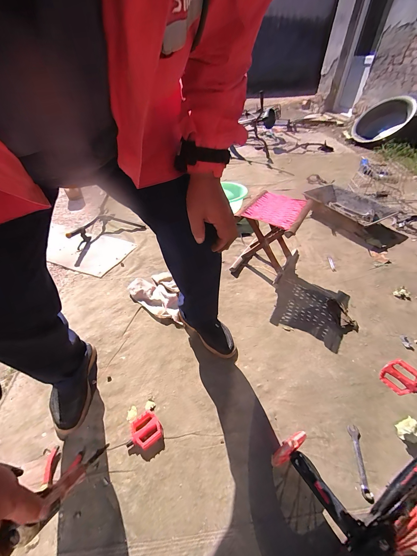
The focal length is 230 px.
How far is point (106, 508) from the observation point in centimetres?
53.6

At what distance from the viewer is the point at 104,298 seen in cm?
102.2

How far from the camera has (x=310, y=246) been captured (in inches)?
48.87

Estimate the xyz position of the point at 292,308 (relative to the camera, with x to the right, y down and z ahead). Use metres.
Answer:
(0.348, 0.126, 0.965)

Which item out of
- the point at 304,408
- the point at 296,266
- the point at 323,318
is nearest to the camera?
the point at 304,408

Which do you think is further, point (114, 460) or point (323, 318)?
point (323, 318)

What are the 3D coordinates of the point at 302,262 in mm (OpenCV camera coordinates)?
(475, -78, 1171)

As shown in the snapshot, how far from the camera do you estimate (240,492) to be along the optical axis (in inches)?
21.55

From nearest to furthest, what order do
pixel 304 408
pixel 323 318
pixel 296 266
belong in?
pixel 304 408 → pixel 323 318 → pixel 296 266

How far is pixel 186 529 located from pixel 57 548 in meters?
0.276

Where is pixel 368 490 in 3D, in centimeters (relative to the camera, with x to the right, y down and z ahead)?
(37.4, 49.6, 54.3)

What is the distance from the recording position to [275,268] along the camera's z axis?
42.46 inches

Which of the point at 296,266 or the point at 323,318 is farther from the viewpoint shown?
the point at 296,266

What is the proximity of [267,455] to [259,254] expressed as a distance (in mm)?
869

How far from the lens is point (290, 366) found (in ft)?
2.544

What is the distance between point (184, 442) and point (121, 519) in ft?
0.637

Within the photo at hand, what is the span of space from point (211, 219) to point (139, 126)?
0.226m

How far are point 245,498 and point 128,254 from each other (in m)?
1.080

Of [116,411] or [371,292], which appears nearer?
[116,411]

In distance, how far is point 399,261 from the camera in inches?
47.30

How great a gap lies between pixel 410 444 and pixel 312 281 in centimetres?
61.2

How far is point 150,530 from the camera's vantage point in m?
0.506

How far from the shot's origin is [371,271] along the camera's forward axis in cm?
107.5
